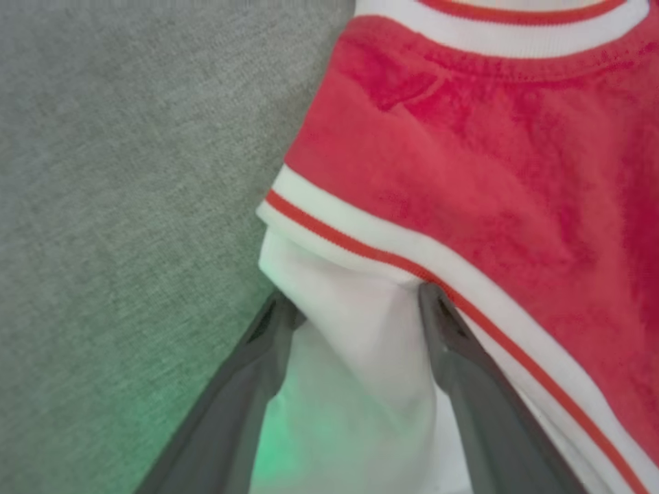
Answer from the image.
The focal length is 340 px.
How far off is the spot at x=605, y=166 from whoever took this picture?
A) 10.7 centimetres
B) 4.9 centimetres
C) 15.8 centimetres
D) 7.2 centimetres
A
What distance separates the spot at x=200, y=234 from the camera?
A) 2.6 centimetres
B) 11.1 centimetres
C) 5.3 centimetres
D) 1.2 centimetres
B
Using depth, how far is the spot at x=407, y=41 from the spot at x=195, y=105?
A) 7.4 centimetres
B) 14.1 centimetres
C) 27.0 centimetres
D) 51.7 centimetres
A
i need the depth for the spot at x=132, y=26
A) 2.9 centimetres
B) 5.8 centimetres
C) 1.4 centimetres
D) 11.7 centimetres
D
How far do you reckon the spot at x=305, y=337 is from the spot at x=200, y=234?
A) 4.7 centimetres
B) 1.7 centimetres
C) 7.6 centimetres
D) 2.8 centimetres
A
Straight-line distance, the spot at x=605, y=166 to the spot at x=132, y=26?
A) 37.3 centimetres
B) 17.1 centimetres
B
